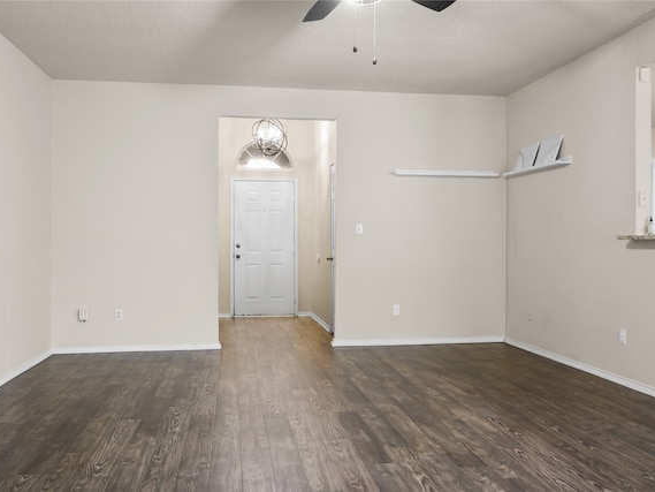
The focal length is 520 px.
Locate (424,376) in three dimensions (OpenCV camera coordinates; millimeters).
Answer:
(798, 1076, 4311)

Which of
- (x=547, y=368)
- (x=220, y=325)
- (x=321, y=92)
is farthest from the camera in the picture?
(x=220, y=325)

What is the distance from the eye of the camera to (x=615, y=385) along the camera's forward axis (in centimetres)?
407

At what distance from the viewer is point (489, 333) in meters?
5.89

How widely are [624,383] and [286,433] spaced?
276 centimetres

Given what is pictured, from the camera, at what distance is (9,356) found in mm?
4134

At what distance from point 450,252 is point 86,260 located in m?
3.86

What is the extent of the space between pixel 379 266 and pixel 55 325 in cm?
338

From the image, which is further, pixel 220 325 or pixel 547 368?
pixel 220 325

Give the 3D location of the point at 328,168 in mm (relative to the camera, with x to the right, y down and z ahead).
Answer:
(13, -999, 6724)

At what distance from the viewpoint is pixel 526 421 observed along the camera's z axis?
3.19 m

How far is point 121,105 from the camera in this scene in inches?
207

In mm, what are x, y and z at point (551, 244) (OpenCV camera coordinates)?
(2155, -11, 5036)

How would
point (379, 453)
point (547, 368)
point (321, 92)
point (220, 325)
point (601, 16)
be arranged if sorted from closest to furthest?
point (379, 453) → point (601, 16) → point (547, 368) → point (321, 92) → point (220, 325)

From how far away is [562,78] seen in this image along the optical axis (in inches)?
192

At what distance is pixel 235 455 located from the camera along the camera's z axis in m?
2.64

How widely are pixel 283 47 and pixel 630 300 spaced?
11.2 feet

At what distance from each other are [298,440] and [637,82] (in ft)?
11.9

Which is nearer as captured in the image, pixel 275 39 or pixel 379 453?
pixel 379 453

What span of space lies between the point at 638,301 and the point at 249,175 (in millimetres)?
5463

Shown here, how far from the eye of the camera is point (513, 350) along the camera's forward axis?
5.40m

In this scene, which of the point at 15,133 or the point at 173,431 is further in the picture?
the point at 15,133

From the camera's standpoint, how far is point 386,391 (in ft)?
12.7
